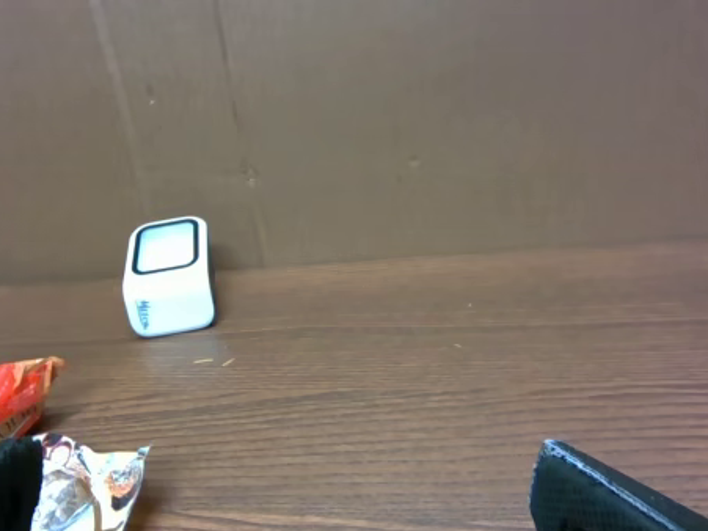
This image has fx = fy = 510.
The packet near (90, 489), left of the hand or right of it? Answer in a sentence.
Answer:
The answer is left.
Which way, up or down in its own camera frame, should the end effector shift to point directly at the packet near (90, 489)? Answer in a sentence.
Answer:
Go down.
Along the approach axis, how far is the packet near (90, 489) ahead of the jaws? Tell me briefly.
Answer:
Estimated 5.8 inches.
